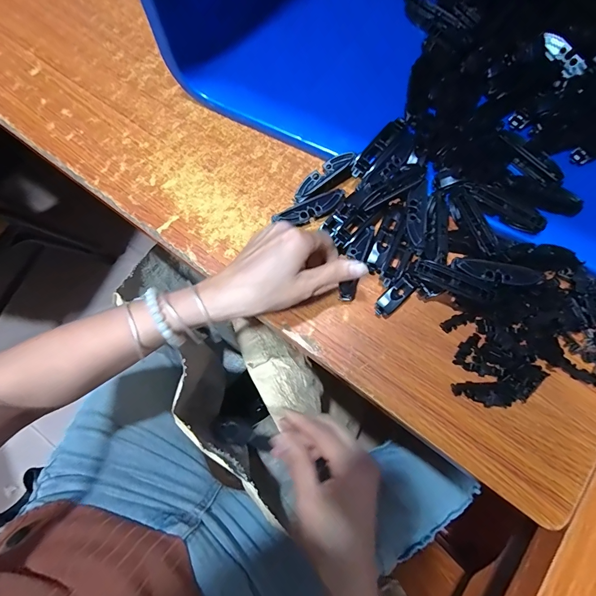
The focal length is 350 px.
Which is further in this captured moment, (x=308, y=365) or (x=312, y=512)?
(x=308, y=365)

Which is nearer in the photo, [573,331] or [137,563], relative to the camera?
[137,563]

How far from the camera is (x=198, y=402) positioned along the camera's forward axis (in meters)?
0.486

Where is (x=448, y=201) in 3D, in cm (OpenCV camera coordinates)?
(14.7, -9.4, 34.1)

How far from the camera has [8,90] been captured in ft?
1.304

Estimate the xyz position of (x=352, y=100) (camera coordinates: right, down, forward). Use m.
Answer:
(0.079, -0.284, 0.502)

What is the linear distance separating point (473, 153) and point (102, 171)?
15.28 inches

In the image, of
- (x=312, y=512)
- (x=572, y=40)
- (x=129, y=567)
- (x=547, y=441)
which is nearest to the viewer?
(x=312, y=512)

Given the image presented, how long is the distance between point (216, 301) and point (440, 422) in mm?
225

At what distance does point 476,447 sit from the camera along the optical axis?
0.310 metres

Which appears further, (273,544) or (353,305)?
(273,544)

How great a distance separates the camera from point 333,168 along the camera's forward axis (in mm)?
350

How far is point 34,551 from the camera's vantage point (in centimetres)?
29.3

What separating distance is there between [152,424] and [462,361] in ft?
1.202

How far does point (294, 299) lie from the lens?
11.22 inches

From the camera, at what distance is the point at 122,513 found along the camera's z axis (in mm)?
340

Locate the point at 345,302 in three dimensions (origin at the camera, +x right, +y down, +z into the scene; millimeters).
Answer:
(47, 5, 342)

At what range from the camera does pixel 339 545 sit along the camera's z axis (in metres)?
0.227

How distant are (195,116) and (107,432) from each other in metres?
0.379

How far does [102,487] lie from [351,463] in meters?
0.286

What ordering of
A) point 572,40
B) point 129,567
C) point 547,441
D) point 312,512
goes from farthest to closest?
point 572,40 → point 547,441 → point 129,567 → point 312,512

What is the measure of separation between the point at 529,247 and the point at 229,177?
1.002 ft

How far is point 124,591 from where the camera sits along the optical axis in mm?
270
